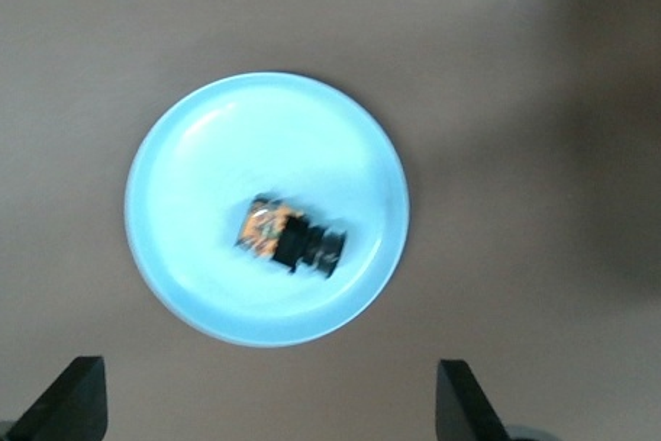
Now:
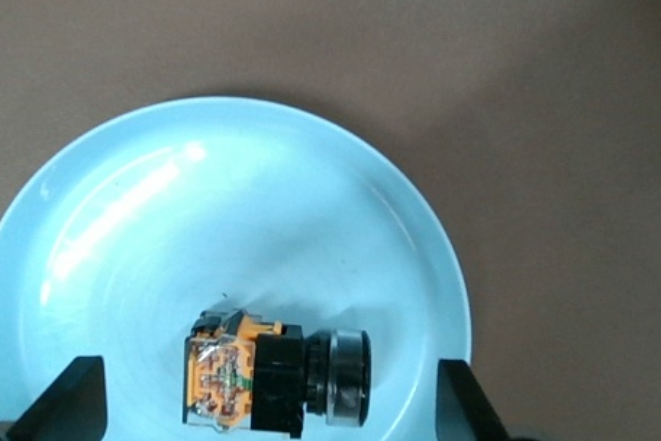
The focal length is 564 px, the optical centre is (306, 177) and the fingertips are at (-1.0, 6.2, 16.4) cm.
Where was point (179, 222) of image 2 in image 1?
[261, 140]
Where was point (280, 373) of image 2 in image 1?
[294, 237]
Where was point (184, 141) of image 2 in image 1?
[278, 97]
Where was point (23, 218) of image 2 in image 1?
[176, 116]
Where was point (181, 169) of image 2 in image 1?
[271, 111]
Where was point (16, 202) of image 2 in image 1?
[173, 109]
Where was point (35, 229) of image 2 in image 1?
[179, 123]
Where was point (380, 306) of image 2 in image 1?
[358, 222]
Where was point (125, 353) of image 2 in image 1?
[208, 202]
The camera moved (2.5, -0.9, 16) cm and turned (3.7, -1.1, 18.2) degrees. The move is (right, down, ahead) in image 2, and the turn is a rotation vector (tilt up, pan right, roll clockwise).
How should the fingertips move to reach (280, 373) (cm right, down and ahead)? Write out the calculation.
Same point in image 1: (294, 237)
Lens distortion: small
Without the rotation = (294, 237) rotated by (-3.7, 1.1, -18.2) degrees = (330, 273)
Parallax in y = 273 - 373 = -100 px
Pixels from centre = 273 - 177 = 96 px
Depth = (focal length * move down - pixels from centre * move ahead) / parallax = (564 * (-0.9) - 96 * 16) / (-100) = (-507.6 - 1536) / (-100) = -2043.6 / (-100) = 20.4 cm
Right of the camera = (x - centre x) * depth / focal length = (280 - 306) * 20.4 / 564 = -0.9 cm
Down from the camera = (y - centre y) * depth / focal length = (373 - 177) * 20.4 / 564 = 7.1 cm
Offset = (right, down, depth) - fingertips = (-0.9, 7.1, 20.4) - (-1.0, 6.2, 16.4) = (0.1, 0.9, 4.0) cm
Would closing now pinch that exact spot? no
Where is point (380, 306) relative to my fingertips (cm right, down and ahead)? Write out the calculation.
Same point in image 1: (358, 222)
Lens distortion: small
Without the rotation = (358, 222) rotated by (-3.7, 1.1, -18.2) degrees = (386, 238)
Parallax in y = 238 - 306 = -68 px
Pixels from centre = 238 - 177 = 61 px
Depth = (focal length * move down - pixels from centre * move ahead) / parallax = (564 * (-0.9) - 61 * 16) / (-68) = (-507.6 - 976) / (-68) = -1483.6 / (-68) = 21.8 cm
Right of the camera = (x - centre x) * depth / focal length = (380 - 306) * 21.8 / 564 = 2.9 cm
Down from the camera = (y - centre y) * depth / focal length = (306 - 177) * 21.8 / 564 = 5.0 cm
Offset = (right, down, depth) - fingertips = (2.9, 5.0, 21.8) - (-1.0, 6.2, 16.4) = (3.9, -1.2, 5.4) cm
Would closing now pinch that exact spot? no
